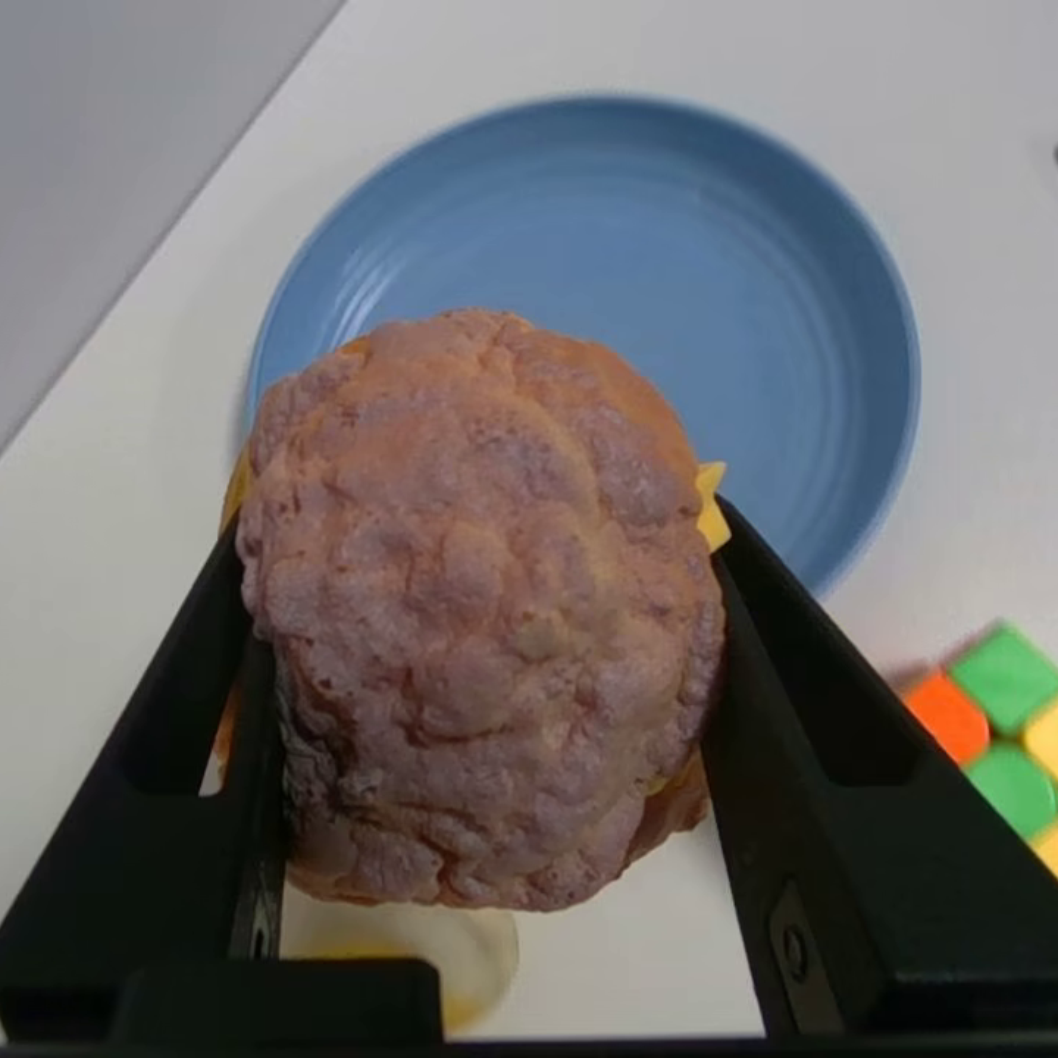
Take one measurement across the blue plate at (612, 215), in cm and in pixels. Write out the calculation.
Real size ≈ 19.4 cm
Edge pixels: (328, 217), (917, 400)
Size in the image = √((917 − 328)² + (400 − 217)²) = 617 px
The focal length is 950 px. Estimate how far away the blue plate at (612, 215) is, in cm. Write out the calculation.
Depth = focal length × real size / size in the image = 950 × 19.4 / 617 = 29.9 cm
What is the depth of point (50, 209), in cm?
33.1
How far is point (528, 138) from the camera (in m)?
0.32
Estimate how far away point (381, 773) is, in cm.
9.5
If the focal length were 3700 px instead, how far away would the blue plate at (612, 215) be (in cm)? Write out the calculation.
Depth = focal length × real size / size in the image = 3700 × 19.4 / 617 = 116.3 cm
